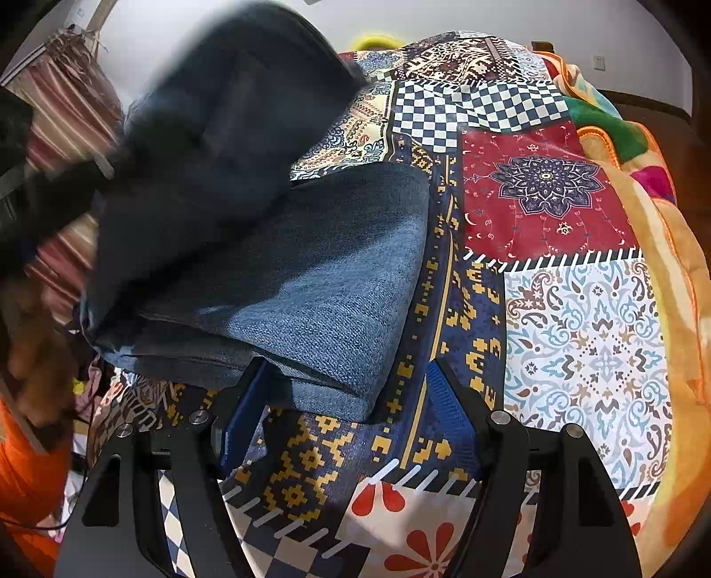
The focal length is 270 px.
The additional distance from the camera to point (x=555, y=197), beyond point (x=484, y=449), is 117 mm.
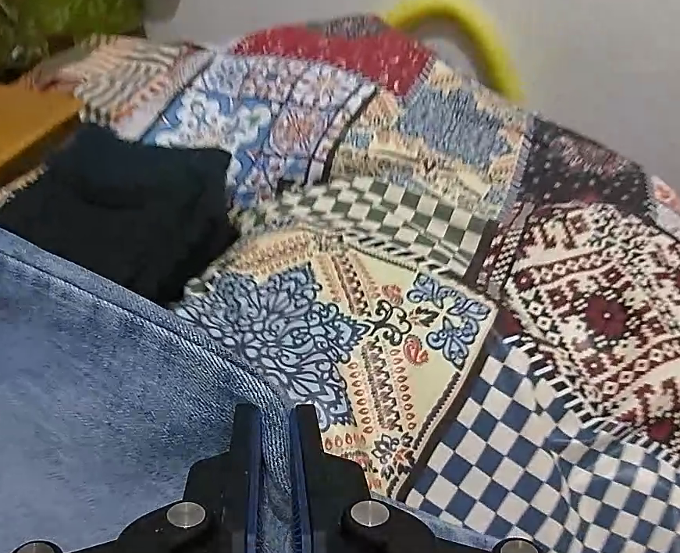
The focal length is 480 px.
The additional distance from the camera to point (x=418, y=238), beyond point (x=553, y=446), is 86 mm.
